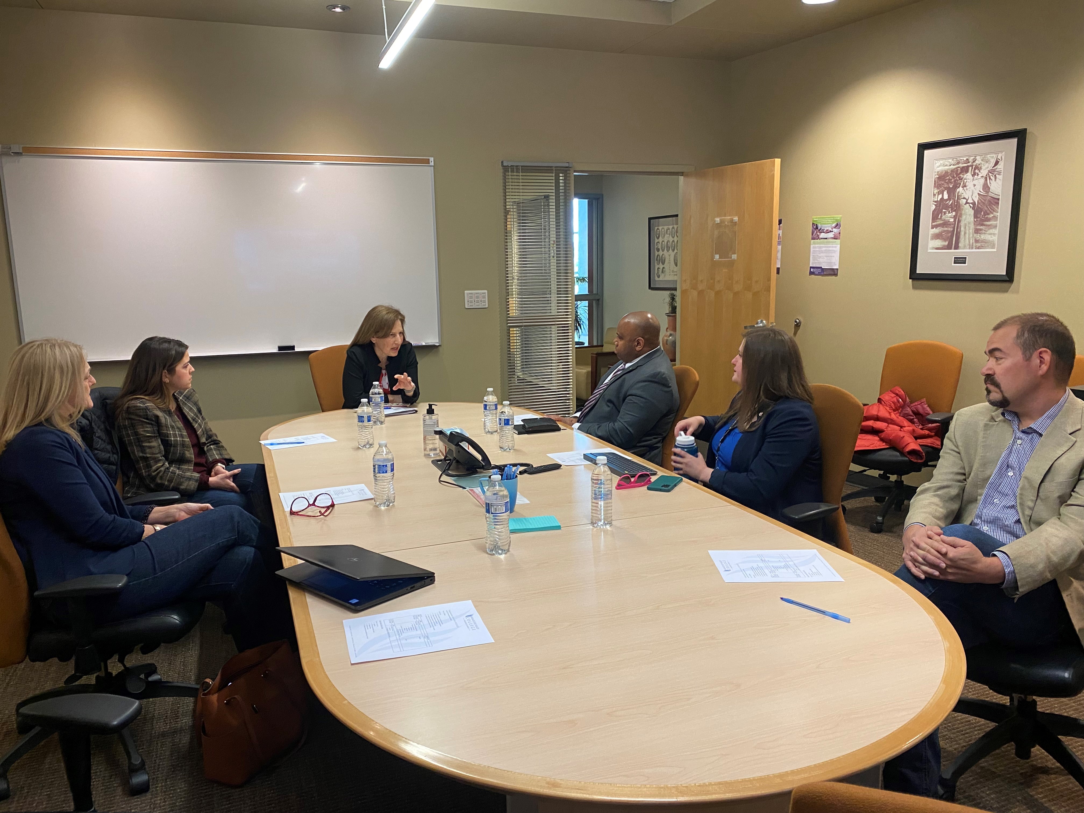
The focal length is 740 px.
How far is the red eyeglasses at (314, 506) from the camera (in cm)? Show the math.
Edges: (288, 509), (335, 503)
Actual size ~ 14.4 cm
Size in pixels = sqrt((335 - 288)**2 + (509 - 503)**2) = 47 px
Distance = focal length * actual size / size in pixels = 740 * 14.4 / 47 = 226.7 cm
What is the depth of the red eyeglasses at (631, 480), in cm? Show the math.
Edges: (616, 484), (651, 480)
Actual size ~ 12.0 cm
Size in pixels = sqrt((651 - 616)**2 + (484 - 480)**2) = 35 px
Distance = focal length * actual size / size in pixels = 740 * 12.0 / 35 = 253.7 cm
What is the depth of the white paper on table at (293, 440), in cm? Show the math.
Edges: (263, 445), (331, 437)
Actual size ~ 30.7 cm
Size in pixels = sqrt((331 - 263)**2 + (445 - 437)**2) = 68 px
Distance = focal length * actual size / size in pixels = 740 * 30.7 / 68 = 334.1 cm
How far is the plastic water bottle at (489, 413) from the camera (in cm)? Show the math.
Edges: (491, 387), (489, 434)
Actual size ~ 21.9 cm
Size in pixels = sqrt((491 - 489)**2 + (434 - 387)**2) = 47 px
Distance = focal length * actual size / size in pixels = 740 * 21.9 / 47 = 344.8 cm
